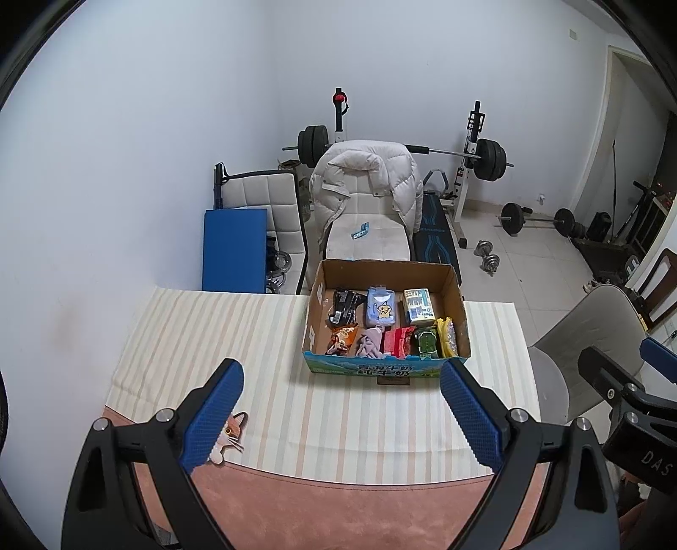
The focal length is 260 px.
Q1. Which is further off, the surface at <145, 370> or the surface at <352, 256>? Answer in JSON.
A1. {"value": "surface at <352, 256>"}

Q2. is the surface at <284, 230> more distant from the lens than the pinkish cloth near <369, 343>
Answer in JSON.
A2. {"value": true}

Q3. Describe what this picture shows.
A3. A gripper reaches over a table with a striped cover and an open cardboard box of small packaged items, with chairs and weightlifting equipment in the room behind.

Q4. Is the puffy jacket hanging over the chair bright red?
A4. No, the puffy jacket on the chair is white.

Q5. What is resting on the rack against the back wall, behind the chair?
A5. It is a barbell with black weight plates.

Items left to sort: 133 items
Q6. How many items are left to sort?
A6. 133 items

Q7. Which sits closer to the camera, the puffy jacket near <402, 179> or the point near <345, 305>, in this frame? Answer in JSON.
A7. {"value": "point near <345, 305>"}

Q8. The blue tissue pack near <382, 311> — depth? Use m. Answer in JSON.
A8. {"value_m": 0.65}

